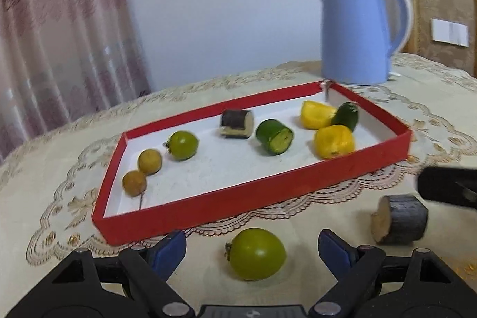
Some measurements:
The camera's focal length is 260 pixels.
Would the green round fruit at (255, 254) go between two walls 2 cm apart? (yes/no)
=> No.
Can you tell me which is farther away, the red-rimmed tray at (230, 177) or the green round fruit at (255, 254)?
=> red-rimmed tray
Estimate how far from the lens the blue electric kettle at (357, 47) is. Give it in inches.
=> 17.0
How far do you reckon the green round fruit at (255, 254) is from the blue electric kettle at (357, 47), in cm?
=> 45.2
